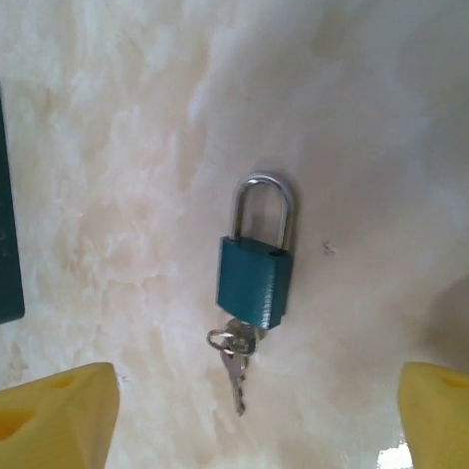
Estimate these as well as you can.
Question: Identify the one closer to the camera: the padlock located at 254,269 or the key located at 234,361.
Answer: padlock

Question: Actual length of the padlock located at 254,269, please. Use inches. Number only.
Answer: 1.9

